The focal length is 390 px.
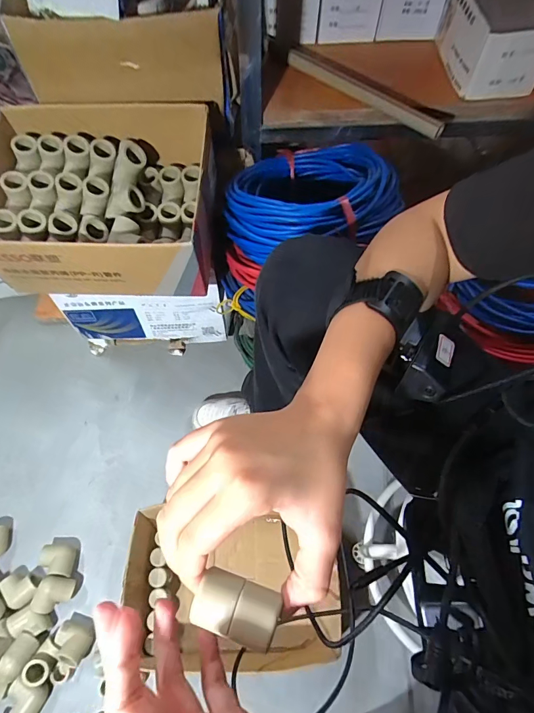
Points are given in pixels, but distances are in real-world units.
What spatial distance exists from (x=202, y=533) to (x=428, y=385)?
181 mm

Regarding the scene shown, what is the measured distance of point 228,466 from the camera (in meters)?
0.18

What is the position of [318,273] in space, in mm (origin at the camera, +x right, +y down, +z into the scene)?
(42, -67, 328)

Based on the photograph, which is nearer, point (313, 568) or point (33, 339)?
point (313, 568)

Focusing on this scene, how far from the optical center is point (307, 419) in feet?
0.70

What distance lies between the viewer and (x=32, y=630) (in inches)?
20.38

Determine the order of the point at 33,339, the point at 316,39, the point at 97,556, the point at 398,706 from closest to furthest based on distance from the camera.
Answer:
the point at 398,706, the point at 97,556, the point at 316,39, the point at 33,339

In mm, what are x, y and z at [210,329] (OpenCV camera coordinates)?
(-110, -49, 748)

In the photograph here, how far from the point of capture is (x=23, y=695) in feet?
1.59

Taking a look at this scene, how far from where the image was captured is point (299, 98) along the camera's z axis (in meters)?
0.59

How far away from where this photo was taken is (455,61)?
58.6 cm

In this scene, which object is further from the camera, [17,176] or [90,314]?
[90,314]

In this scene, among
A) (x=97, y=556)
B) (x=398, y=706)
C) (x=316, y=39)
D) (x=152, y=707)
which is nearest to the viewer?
(x=152, y=707)

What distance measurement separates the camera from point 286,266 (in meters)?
0.33

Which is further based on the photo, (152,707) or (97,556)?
(97,556)

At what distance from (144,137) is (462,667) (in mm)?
701

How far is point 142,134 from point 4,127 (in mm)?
177

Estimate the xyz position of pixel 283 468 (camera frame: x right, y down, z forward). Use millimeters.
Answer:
(8, 55, 185)

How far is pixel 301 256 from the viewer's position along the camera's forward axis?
33.5cm

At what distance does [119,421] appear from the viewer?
0.72m

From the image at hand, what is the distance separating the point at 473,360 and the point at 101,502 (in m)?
0.61

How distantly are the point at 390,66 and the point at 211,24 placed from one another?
28.5 centimetres

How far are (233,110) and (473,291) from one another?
46.2 centimetres
